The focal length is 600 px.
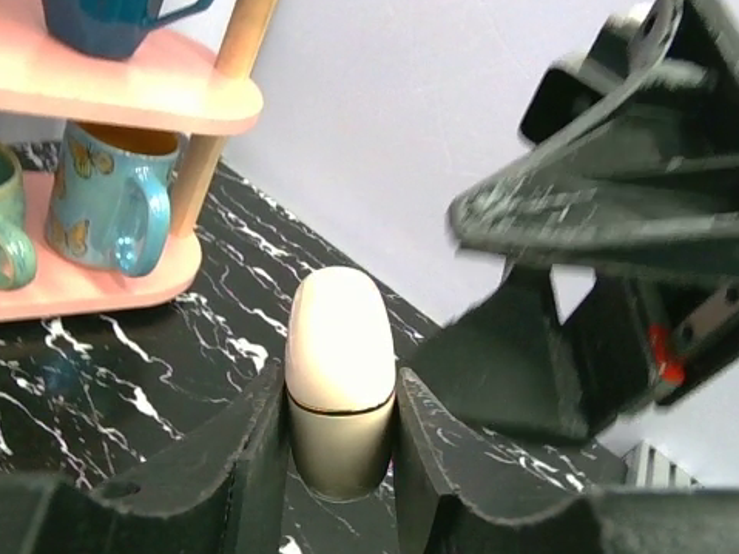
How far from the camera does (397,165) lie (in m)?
0.800

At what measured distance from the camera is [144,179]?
1.458 feet

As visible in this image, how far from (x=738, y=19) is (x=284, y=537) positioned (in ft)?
2.304

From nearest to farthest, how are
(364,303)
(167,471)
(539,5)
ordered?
(167,471), (364,303), (539,5)

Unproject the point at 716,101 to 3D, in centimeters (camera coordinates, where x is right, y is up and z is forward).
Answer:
(9.4, 4.8, 16.9)

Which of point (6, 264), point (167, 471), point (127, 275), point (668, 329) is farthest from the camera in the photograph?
point (127, 275)

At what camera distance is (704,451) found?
739 millimetres

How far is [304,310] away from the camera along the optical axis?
0.417 ft

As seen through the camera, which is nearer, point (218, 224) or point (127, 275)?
point (127, 275)

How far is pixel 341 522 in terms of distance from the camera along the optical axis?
0.445 m

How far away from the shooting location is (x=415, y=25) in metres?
0.741

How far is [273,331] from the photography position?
59.0 cm

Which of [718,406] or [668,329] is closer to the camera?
[668,329]

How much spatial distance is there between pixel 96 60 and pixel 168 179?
0.329ft

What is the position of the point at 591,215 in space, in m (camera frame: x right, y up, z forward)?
(0.052, 0.014, 0.143)

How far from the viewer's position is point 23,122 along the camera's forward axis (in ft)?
2.090

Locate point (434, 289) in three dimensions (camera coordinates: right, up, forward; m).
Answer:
(0.087, -0.018, 0.823)

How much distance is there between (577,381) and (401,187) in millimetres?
603

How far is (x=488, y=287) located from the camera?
0.790 meters

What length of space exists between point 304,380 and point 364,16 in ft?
2.406

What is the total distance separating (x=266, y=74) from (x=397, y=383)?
79.2cm

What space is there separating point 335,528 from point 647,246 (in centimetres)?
36.9

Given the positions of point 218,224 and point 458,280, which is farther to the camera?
point 458,280
